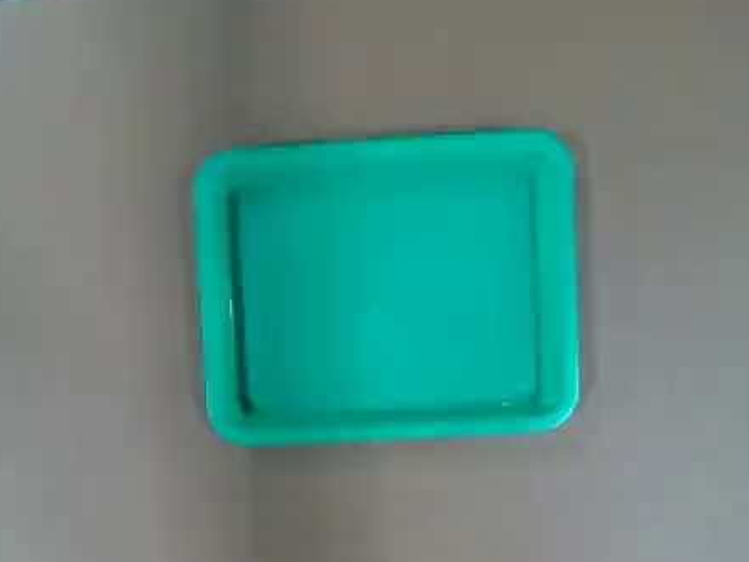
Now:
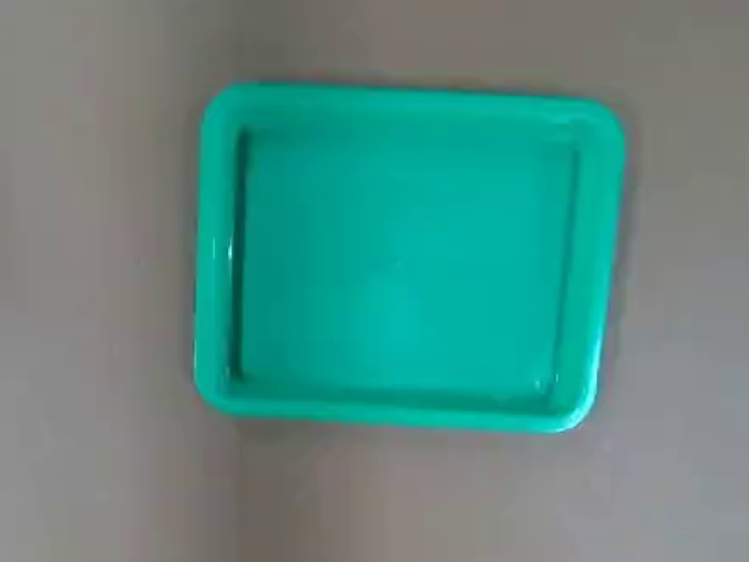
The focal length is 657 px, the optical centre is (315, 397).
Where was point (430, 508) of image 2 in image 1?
[438, 516]
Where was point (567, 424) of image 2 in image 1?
[555, 422]
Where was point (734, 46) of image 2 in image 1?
[658, 72]
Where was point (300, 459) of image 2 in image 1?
[312, 482]
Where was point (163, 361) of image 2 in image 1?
[178, 405]
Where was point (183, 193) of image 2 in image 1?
[183, 252]
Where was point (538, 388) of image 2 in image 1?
[524, 393]
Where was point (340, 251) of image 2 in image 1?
[329, 288]
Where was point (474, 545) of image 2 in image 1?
[484, 547]
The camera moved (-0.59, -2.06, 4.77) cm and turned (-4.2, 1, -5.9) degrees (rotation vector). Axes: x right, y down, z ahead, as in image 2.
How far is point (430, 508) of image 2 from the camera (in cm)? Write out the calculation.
In image 1: (438, 516)
Lens distortion: small
Corrected for the turn = (438, 516) rotated by (4.2, -1, 5.9) degrees = (415, 478)
Parallax in y = 478 - 508 = -30 px
Pixels from centre = 478 - 397 = 81 px
Depth = (focal length × move down - pixels from centre × move ahead) / parallax = (657 × (-2.06) - 81 × 4.77) / (-30) = (-1353.42 - 386.37) / (-30) = -1739.79 / (-30) = 58.0 cm
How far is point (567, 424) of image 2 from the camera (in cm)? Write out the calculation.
In image 1: (555, 422)
Lens distortion: small
Corrected for the turn = (555, 422) rotated by (4.2, -1, 5.9) degrees = (540, 398)
Parallax in x = 540 - 567 = -27 px
Pixels from centre = 540 - 315 = 225 px
Depth = (focal length × move right - pixels from centre × move ahead) / parallax = (657 × (-0.59) - 225 × 4.77) / (-27) = (-387.63 - 1073.25) / (-27) = -1460.88 / (-27) = 54.1 cm
